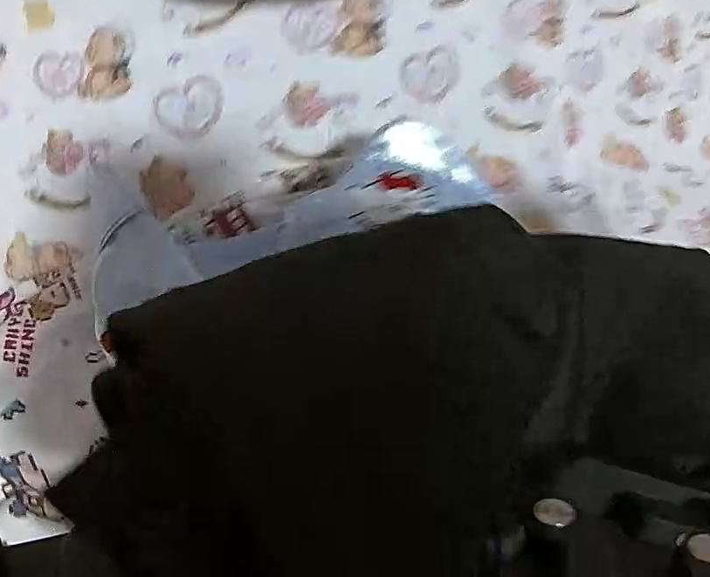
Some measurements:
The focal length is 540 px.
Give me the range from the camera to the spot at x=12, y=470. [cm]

15.9

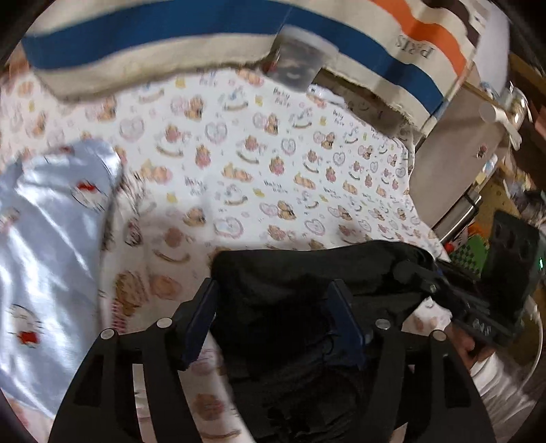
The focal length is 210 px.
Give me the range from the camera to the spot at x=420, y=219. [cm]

51.7

